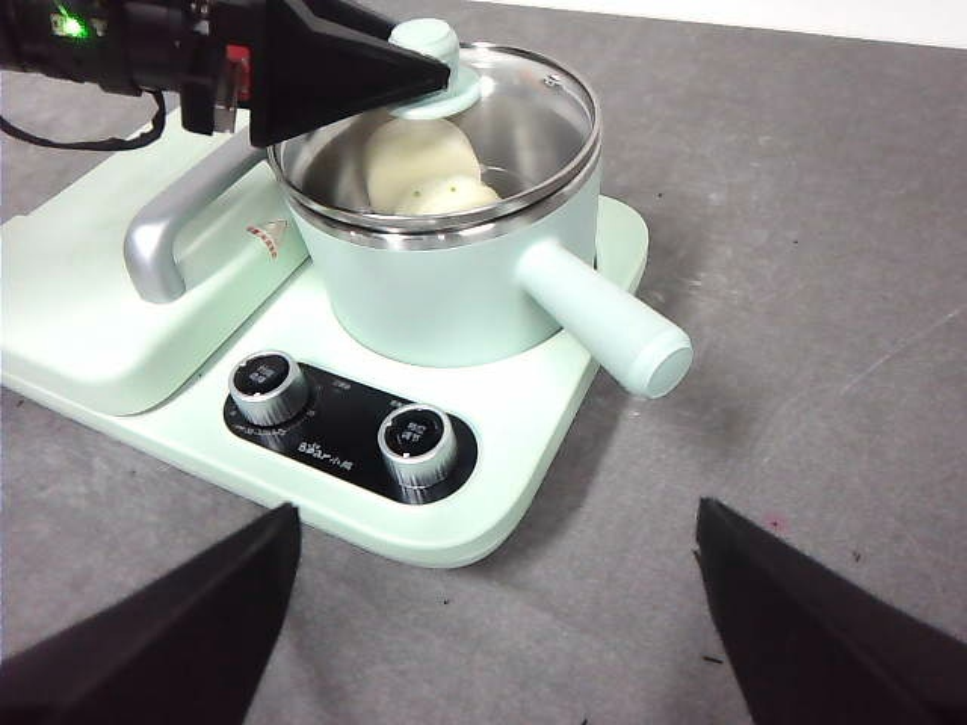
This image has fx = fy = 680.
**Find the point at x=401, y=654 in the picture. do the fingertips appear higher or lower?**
The fingertips are higher in the picture.

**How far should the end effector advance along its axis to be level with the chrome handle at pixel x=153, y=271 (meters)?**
To be level with the chrome handle at pixel x=153, y=271, the gripper must still advance 0.223m.

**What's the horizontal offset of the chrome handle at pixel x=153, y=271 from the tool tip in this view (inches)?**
To line the gripper up with the chrome handle at pixel x=153, y=271, it needs to move 6.6in left.

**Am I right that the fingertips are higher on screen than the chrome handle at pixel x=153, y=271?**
No.

